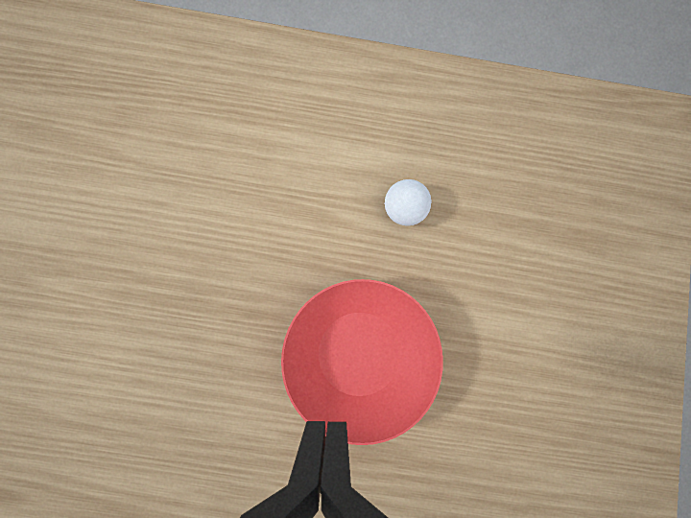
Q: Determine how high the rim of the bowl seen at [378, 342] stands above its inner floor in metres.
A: 0.034 metres
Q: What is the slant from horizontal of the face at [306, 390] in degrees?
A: 51°
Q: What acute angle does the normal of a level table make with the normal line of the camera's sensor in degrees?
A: 6°
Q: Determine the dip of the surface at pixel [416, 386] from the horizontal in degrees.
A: 51°
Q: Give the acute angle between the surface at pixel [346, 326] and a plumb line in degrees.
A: 90°
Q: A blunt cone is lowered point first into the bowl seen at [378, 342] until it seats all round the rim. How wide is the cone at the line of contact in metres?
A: 0.122 metres
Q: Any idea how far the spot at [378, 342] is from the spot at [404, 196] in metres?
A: 0.127 metres
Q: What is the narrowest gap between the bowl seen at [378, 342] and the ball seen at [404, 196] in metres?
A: 0.057 metres
